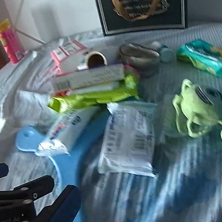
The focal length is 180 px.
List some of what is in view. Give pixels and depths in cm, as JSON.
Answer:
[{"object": "green monster toy", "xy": [198, 110], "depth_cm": 20.7}, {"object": "teal pack", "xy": [213, 58], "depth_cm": 27.7}]

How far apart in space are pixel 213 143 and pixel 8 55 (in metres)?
0.806

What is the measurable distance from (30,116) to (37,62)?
0.971ft

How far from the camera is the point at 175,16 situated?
473 mm

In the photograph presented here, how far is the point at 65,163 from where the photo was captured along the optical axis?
0.821 ft

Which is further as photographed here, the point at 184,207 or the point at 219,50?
the point at 219,50

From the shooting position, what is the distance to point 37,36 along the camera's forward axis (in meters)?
0.744

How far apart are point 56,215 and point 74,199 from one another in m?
0.024

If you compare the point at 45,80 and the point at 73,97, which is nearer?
the point at 73,97

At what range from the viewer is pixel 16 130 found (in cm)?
35.7

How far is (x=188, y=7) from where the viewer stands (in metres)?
0.534

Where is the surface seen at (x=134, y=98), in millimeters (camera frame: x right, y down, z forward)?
(37, -21, 282)

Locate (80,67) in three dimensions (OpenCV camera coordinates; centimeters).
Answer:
(-6.8, -9.4, 38.3)

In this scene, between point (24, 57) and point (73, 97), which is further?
point (24, 57)

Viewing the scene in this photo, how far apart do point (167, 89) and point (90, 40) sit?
382 millimetres

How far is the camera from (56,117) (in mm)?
341

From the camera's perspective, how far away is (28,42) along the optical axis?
0.774 metres

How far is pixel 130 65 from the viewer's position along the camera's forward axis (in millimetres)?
339
